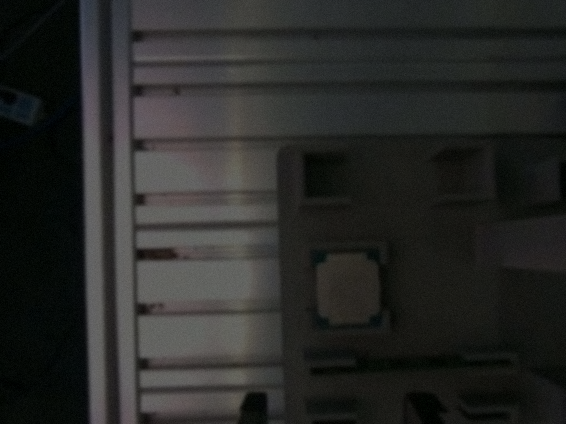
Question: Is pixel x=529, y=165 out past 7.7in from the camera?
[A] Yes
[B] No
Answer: [A]

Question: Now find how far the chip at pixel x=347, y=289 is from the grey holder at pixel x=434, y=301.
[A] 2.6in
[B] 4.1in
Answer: [A]

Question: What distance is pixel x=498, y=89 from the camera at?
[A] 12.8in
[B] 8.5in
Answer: [A]

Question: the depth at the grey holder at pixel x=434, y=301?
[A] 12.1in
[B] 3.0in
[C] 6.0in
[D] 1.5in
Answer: [A]

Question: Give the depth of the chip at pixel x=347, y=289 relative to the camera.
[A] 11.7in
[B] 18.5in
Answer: [A]

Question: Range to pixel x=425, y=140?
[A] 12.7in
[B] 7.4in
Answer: [A]

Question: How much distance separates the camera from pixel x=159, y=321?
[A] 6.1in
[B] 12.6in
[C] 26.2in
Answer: [B]

